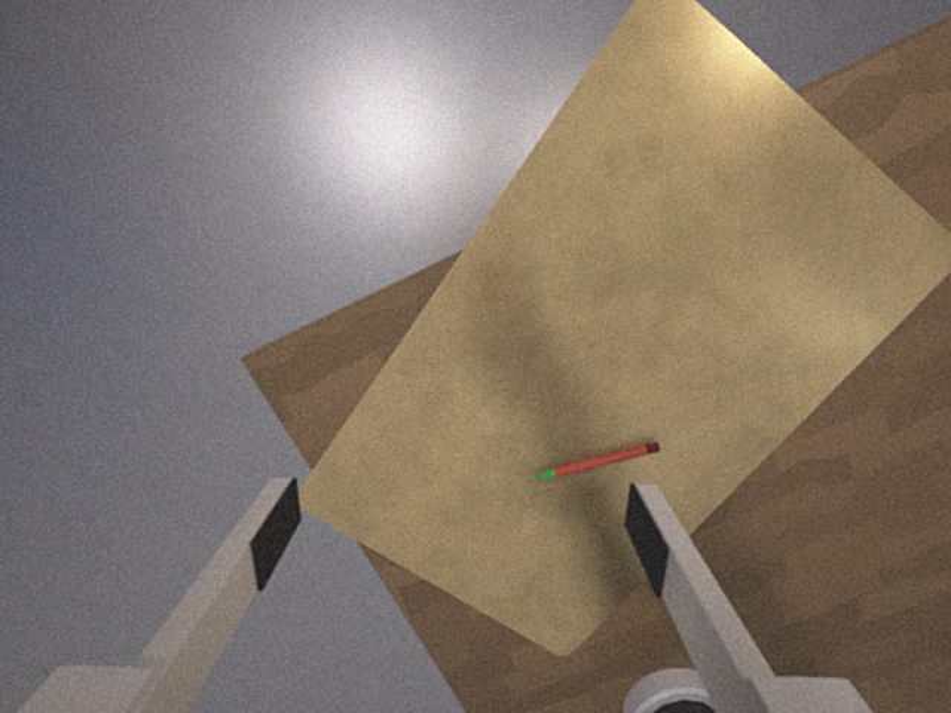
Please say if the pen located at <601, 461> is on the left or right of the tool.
Right
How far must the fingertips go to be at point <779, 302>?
0.290 m
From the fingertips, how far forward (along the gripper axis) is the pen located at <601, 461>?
0.187 m
